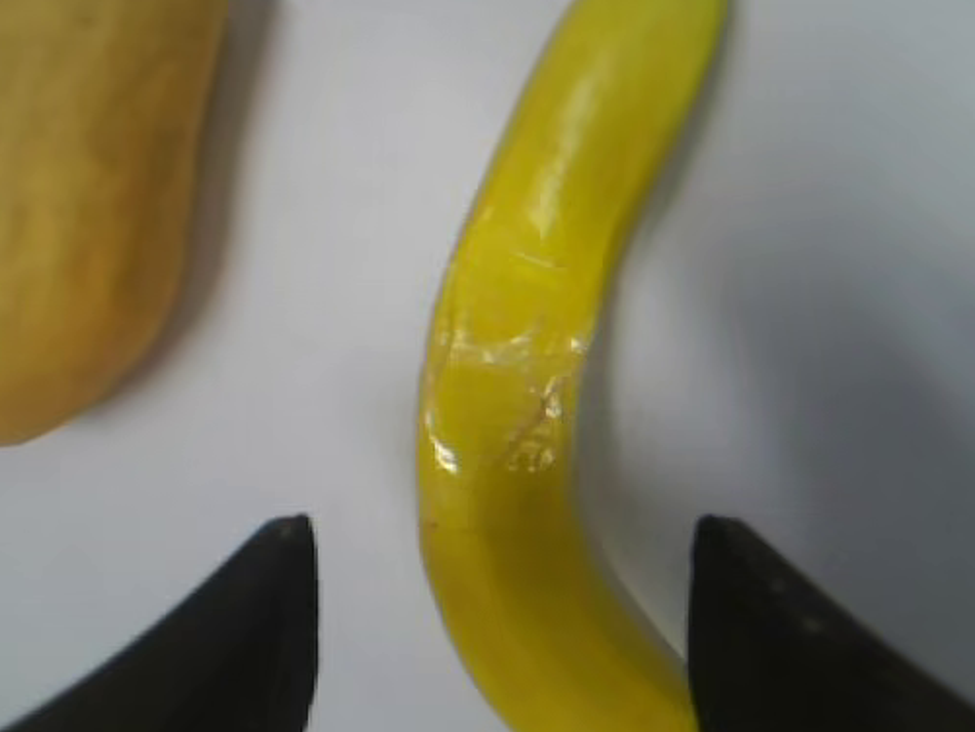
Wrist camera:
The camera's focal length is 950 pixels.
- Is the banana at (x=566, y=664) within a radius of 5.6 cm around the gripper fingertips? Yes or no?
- No.
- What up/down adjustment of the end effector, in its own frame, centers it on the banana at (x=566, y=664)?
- Down 5.3 cm.
